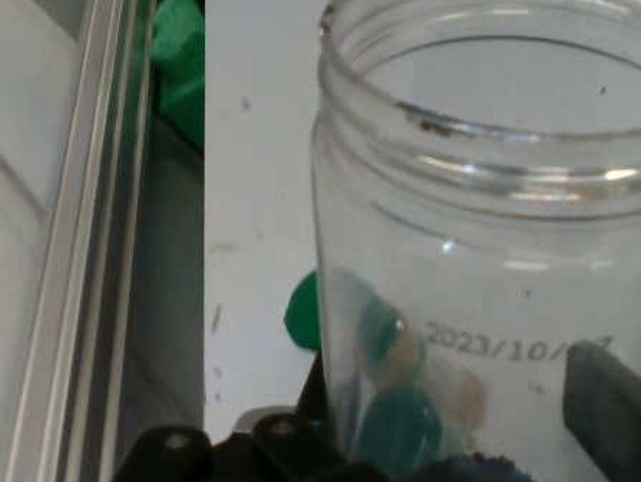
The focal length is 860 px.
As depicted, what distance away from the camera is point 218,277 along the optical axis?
0.545 metres

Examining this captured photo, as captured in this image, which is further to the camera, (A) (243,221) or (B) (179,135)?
(B) (179,135)

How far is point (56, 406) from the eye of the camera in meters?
0.588

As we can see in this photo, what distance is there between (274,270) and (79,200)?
0.931 feet

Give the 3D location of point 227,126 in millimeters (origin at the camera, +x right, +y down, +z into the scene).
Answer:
(-69, -84, 637)

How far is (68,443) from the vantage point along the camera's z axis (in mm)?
576

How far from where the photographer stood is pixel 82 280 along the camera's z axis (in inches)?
26.10

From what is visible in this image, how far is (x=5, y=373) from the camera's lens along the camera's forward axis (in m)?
0.658

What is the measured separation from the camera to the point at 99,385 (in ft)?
2.061

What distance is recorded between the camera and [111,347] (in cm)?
66.3

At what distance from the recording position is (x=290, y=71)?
62.8 centimetres

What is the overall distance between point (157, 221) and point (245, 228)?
0.382 m

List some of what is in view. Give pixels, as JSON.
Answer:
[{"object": "jar", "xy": [528, 234]}]

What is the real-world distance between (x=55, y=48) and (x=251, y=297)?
0.519 meters

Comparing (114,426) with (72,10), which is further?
(72,10)

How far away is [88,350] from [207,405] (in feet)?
0.585

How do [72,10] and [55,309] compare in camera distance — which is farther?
[72,10]

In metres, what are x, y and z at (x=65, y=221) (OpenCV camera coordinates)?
(-0.214, -0.016, 0.725)
